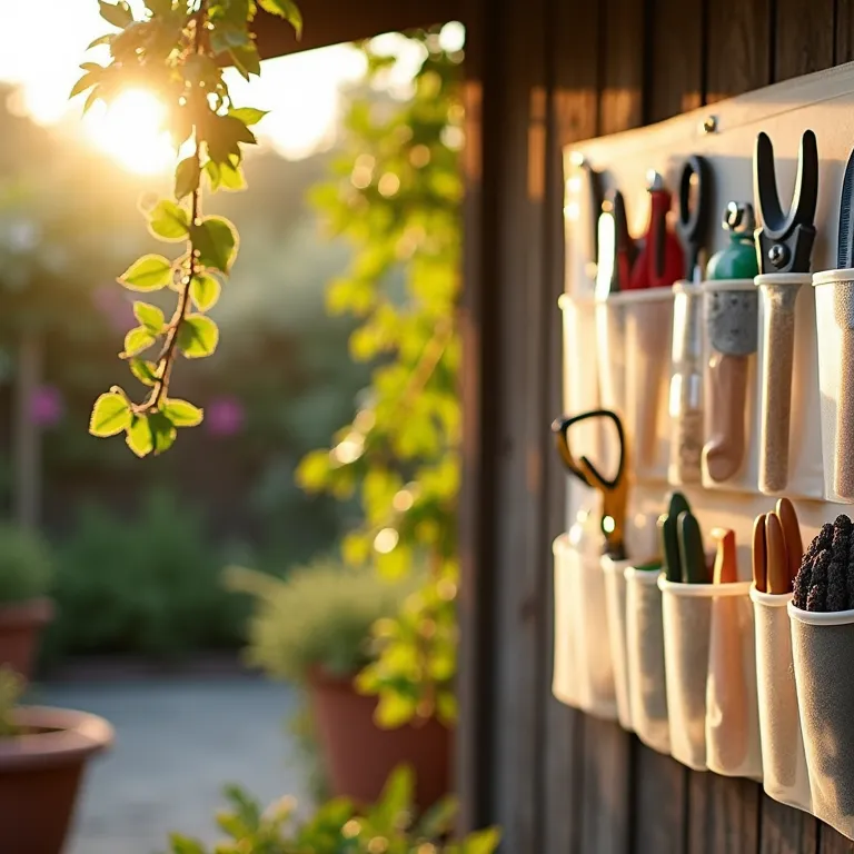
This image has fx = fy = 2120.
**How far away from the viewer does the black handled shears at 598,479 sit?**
Roughly 1.53 m.

